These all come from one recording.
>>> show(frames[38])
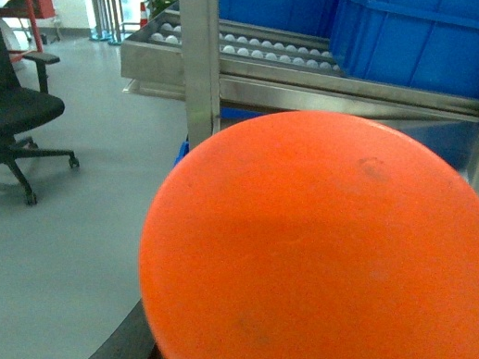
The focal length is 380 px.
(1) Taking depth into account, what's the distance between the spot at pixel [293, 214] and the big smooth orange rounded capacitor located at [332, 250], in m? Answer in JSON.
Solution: {"value_m": 0.009}
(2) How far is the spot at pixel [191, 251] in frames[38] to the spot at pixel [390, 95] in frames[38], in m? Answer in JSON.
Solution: {"value_m": 0.790}
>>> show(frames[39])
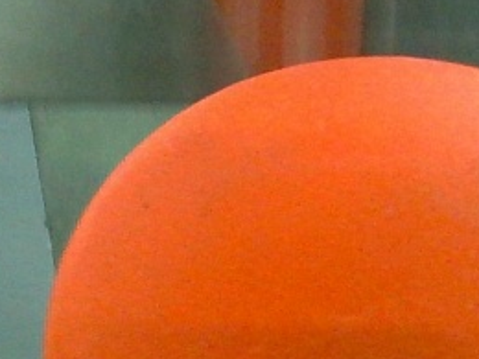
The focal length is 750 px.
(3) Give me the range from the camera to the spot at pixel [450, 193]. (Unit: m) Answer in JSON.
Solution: {"value_m": 0.066}
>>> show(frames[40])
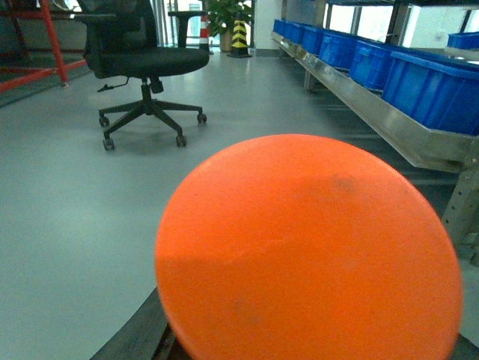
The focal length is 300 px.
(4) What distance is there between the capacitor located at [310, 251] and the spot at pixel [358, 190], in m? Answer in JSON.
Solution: {"value_m": 0.021}
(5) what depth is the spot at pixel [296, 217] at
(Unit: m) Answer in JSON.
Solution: {"value_m": 0.073}
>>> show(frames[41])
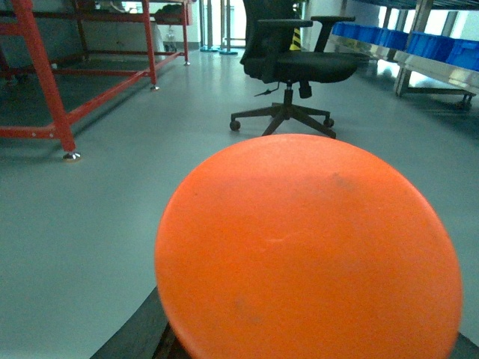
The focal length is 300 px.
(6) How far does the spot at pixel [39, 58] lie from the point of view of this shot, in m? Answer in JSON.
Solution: {"value_m": 1.156}
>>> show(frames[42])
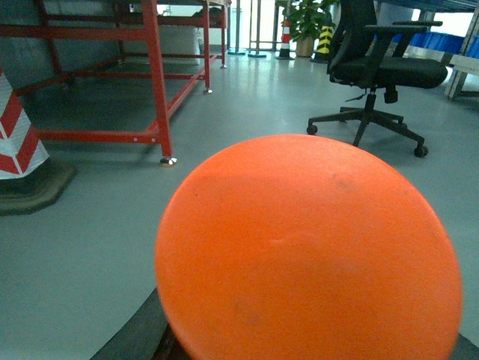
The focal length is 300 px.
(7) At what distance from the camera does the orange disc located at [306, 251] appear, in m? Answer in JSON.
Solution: {"value_m": 0.064}
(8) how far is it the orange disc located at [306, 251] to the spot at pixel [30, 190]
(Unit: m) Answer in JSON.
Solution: {"value_m": 1.311}
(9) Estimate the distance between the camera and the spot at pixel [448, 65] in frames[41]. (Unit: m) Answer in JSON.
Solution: {"value_m": 1.796}
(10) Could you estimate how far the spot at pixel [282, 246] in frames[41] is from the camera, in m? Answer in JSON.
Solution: {"value_m": 0.067}
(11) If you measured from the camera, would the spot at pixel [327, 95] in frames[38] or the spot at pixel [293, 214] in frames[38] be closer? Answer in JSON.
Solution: {"value": "spot at pixel [293, 214] in frames[38]"}
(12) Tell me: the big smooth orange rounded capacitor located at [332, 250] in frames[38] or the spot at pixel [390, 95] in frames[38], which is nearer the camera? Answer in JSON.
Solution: {"value": "big smooth orange rounded capacitor located at [332, 250] in frames[38]"}
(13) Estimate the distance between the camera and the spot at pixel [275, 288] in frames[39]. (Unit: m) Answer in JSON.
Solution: {"value_m": 0.063}
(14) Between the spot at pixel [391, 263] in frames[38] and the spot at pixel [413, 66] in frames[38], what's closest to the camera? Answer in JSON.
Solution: {"value": "spot at pixel [391, 263] in frames[38]"}
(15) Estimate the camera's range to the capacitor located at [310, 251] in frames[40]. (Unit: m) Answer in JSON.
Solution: {"value_m": 0.068}
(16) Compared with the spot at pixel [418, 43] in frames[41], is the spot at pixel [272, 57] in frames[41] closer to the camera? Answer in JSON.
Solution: {"value": true}
